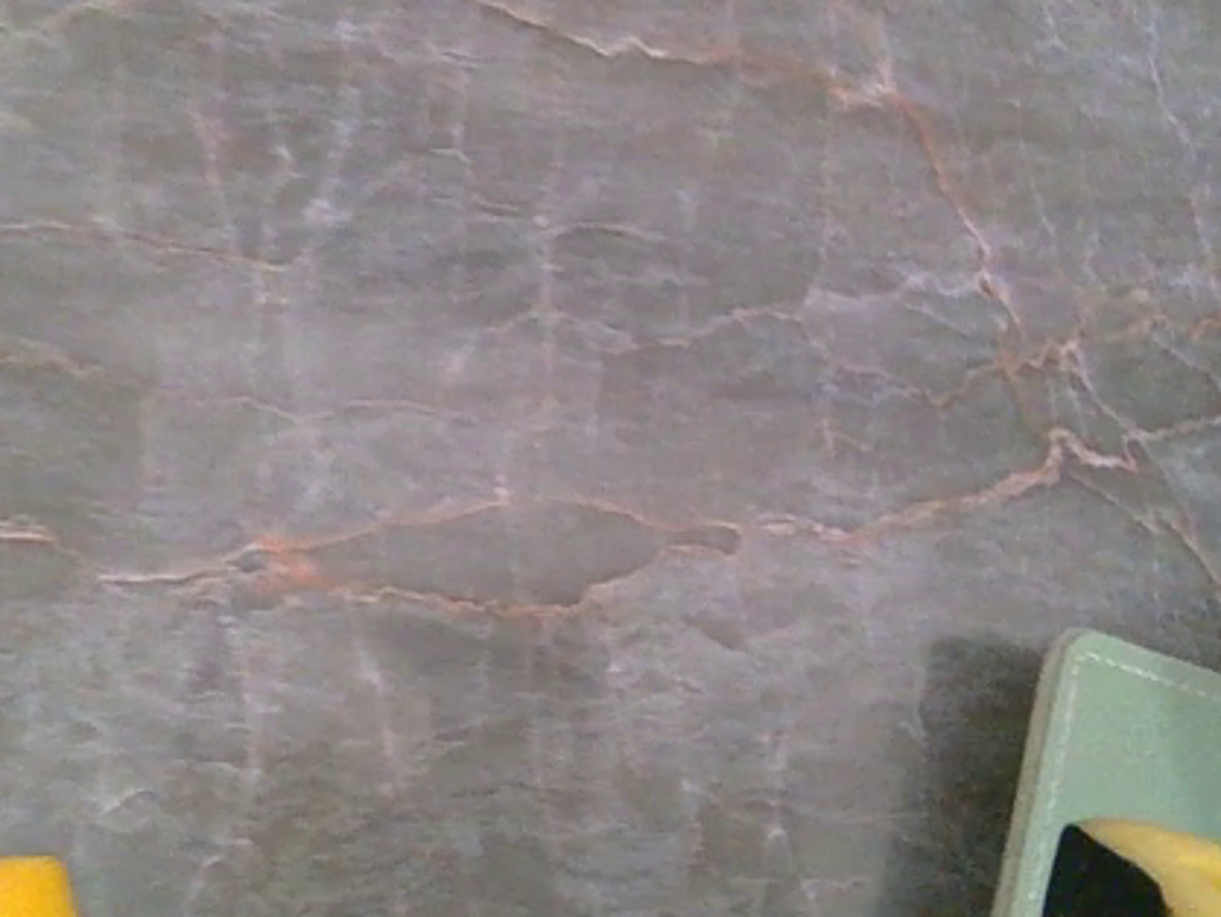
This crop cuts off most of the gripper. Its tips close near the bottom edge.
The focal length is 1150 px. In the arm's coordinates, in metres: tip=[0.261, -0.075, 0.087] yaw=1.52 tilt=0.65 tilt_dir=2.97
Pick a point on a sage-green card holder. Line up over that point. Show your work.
Sage-green card holder: at (1152, 737)
Where the gripper would land: (517, 795)
Error right in the image ≈ 0.095 m
Error up in the image ≈ 0.008 m
Image right, in the arm's axes = (cos(yaw), sin(yaw)) = (cos(1.52), sin(1.52)) = (0.051, 0.999)
Image up, in the arm's axes = (-sin(yaw), cos(yaw)) = (-0.999, 0.051)
Move = error right · image right + error up · image up = 0.095 · (0.051, 0.999) + 0.008 · (-0.999, 0.051) = (-0.003, 0.095) m
New position = tip + move = (0.261, -0.075) + (-0.003, 0.095) = (0.258, 0.020) m
Distance to move = √((-0.003)² + 0.095²) = 0.095 m
Lined up to begin with (within 0.02 m)? 0.095 ≥ 0.02, so no
